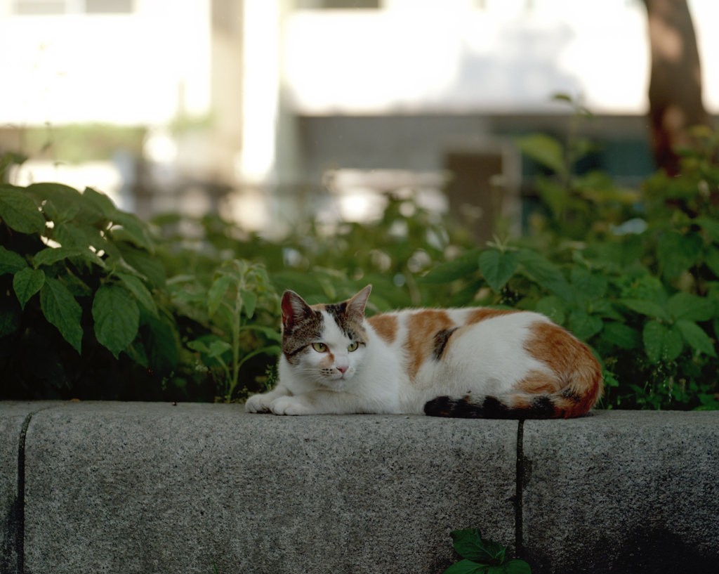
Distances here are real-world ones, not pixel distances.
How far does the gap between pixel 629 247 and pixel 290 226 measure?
260 centimetres

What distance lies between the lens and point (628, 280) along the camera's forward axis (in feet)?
8.82

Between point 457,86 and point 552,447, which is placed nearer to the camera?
point 552,447

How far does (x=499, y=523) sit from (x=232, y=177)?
8.69m

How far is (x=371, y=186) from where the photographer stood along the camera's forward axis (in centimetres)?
706

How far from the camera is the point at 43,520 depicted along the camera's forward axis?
1.87m

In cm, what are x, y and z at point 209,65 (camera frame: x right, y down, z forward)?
(-238, -351, 992)

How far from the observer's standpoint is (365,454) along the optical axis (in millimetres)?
1832

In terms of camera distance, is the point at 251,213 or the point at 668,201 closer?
the point at 668,201

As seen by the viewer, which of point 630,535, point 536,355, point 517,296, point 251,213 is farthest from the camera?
point 251,213

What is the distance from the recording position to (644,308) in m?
2.42

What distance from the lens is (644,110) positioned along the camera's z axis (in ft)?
31.8

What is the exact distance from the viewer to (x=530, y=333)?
2158mm

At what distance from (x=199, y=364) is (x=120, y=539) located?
807mm

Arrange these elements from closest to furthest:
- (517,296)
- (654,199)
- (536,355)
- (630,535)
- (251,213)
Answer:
1. (630,535)
2. (536,355)
3. (517,296)
4. (654,199)
5. (251,213)

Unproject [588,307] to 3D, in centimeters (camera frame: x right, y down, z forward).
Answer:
(92, 8, 252)

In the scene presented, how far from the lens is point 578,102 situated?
3.92 m

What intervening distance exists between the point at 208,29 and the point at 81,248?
8818mm

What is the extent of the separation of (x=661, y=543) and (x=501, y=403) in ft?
1.89

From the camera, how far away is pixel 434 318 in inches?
95.7

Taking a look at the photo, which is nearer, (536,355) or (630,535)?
(630,535)

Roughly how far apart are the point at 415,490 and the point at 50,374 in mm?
1336

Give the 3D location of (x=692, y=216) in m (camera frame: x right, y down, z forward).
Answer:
(1.68, -0.35, 3.14)
